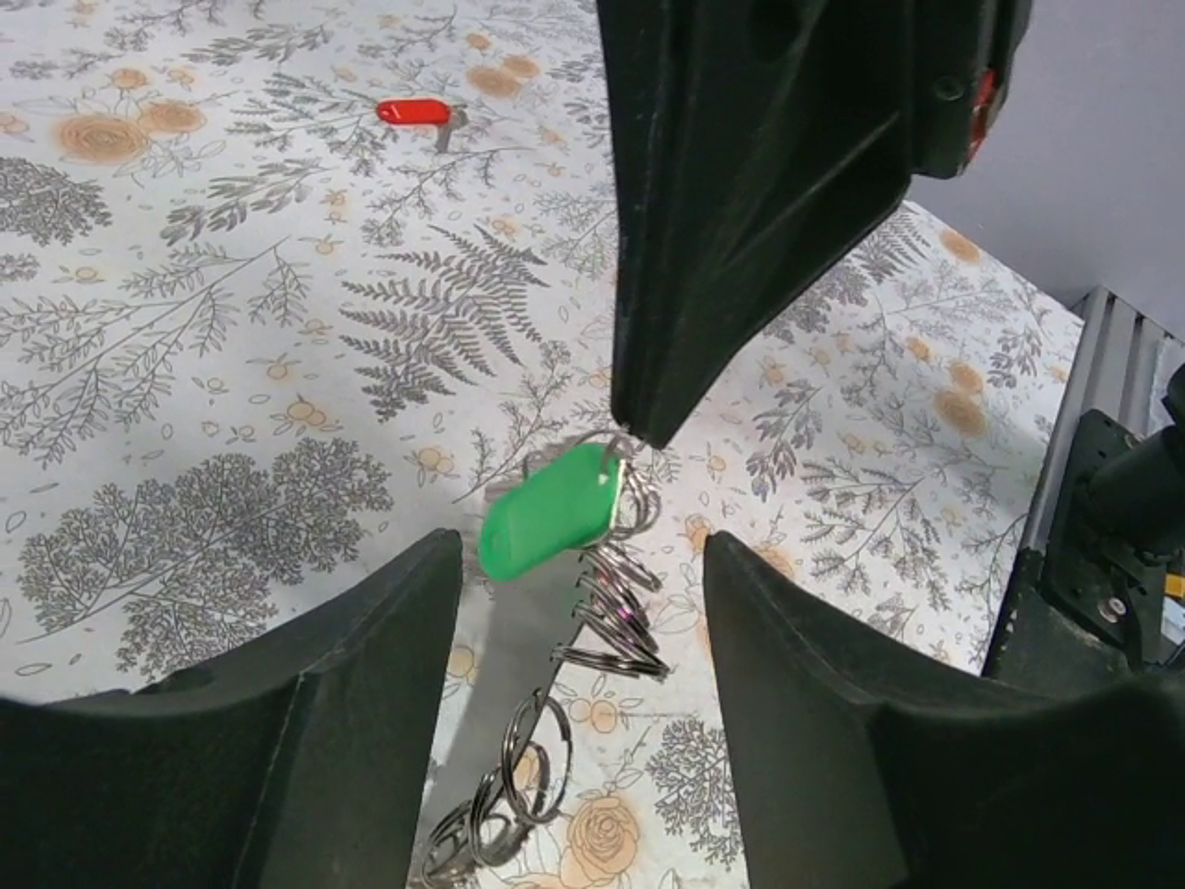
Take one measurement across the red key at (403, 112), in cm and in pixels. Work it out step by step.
Actual size ≈ 4.8 cm
Opposite edges: (376, 112), (450, 112)
Size in pixels = 450 - 376 = 74 px
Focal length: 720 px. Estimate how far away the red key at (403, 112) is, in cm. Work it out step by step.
Depth = focal length × actual size / size in pixels = 720 × 4.8 / 74 = 46.7 cm
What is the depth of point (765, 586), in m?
0.11
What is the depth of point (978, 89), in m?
0.13
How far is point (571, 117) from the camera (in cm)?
53.5
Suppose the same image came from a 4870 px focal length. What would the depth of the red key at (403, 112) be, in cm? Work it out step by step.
Depth = focal length × actual size / size in pixels = 4870 × 4.8 / 74 = 315.9 cm
